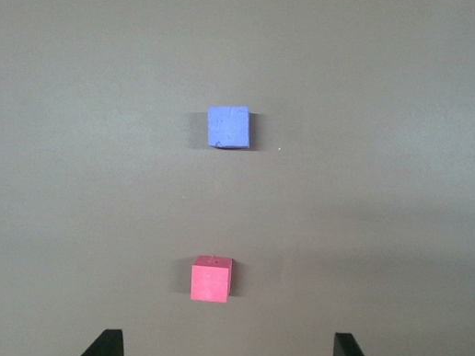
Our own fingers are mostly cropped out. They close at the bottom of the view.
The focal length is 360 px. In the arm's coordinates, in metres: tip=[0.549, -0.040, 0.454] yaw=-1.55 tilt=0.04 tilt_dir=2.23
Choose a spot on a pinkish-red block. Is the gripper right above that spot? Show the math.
Pinkish-red block: pixel (210, 269)
Spot straight below the gripper: (253, 225)
Offset right in the image ≈ -0.069 m
Offset up in the image ≈ -0.066 m
Image right, in the arm's axes = (cos(yaw), sin(yaw)) = (cos(-1.55), sin(-1.55)) = (0.021, -1.000)
Image up, in the arm's axes = (-sin(yaw), cos(yaw)) = (1.000, 0.021)
Move = offset right × image right + offset up × image up = -0.069 × (0.021, -1.000) + (-0.066) × (1.000, 0.021) = (-0.067, 0.068) m
Goal = tip + move = (0.549, -0.040) + (-0.067, 0.068) = (0.482, 0.028) m
Distance to move = √((-0.067)² + 0.068²) = 0.095 m
Lined up (within 0.02 m)? 0.095 ≥ 0.02, so no
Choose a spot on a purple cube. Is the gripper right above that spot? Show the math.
Purple cube: pixel (226, 121)
Spot straight below the gripper: (253, 225)
Offset right in the image ≈ -0.037 m
Offset up in the image ≈ 0.166 m
Image right, in the arm's axes = (cos(yaw), sin(yaw)) = (cos(-1.55), sin(-1.55)) = (0.021, -1.000)
Image up, in the arm's axes = (-sin(yaw), cos(yaw)) = (1.000, 0.021)
Move = offset right × image right + offset up × image up = -0.037 × (0.021, -1.000) + 0.166 × (1.000, 0.021) = (0.165, 0.040) m
Goal = tip + move = (0.549, -0.040) + (0.165, 0.040) = (0.714, 0.000) m
Distance to move = √(0.165² + 0.040²) = 0.170 m
Lined up (within 0.02 m)? 0.170 ≥ 0.02, so no
